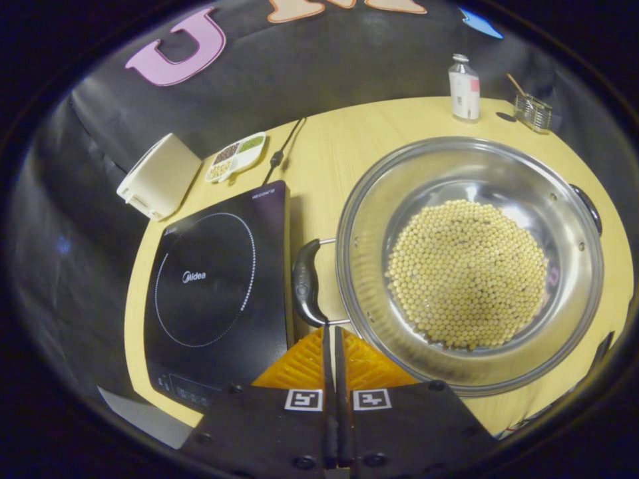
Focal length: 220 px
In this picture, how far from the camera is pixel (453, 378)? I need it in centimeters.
11.3
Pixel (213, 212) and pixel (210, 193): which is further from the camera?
pixel (210, 193)
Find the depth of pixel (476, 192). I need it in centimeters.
20.2
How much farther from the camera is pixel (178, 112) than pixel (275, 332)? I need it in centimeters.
19.7
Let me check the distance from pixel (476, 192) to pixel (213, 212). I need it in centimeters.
35.2
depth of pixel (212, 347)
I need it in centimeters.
17.4
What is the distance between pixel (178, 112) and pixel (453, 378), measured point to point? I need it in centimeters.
73.9
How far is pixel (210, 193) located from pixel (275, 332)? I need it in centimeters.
38.7
